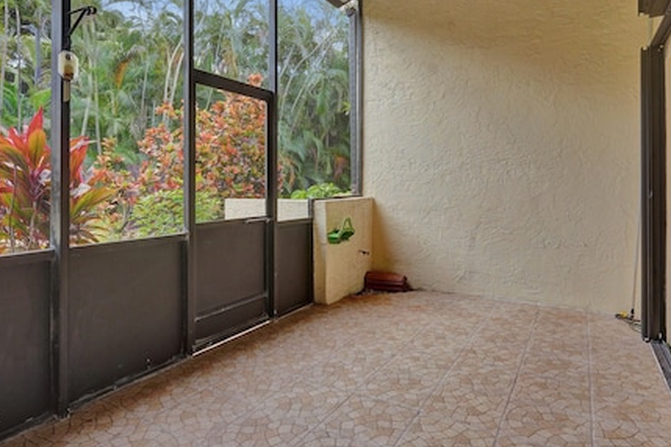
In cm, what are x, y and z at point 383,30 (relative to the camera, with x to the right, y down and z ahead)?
(50, -199, 488)

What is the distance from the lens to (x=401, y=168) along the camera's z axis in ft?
16.1

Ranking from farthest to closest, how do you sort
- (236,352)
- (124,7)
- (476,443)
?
(236,352)
(124,7)
(476,443)

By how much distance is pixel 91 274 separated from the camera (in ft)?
8.28

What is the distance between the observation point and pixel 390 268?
5.08m

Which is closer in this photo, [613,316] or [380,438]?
[380,438]

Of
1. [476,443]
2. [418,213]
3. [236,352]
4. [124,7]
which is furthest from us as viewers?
[418,213]

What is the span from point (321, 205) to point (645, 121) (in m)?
2.54

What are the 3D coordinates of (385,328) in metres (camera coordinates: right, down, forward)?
(0.37, 0.78, 3.73)

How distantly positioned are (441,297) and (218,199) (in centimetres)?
234

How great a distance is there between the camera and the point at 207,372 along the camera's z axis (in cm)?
291

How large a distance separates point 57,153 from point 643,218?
3.70 metres

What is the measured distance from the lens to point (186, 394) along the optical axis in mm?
2621

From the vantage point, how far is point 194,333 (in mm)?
3203

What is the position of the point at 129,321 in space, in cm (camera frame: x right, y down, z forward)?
(-114, 53, 275)

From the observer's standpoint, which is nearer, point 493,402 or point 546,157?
point 493,402

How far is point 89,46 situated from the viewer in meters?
2.42

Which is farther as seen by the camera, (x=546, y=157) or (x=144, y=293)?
(x=546, y=157)

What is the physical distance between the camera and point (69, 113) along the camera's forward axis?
2.30 m

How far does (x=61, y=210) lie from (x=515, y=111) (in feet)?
12.2

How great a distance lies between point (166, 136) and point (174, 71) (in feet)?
1.35

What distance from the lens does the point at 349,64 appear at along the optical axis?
497cm

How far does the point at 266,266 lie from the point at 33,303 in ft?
6.04
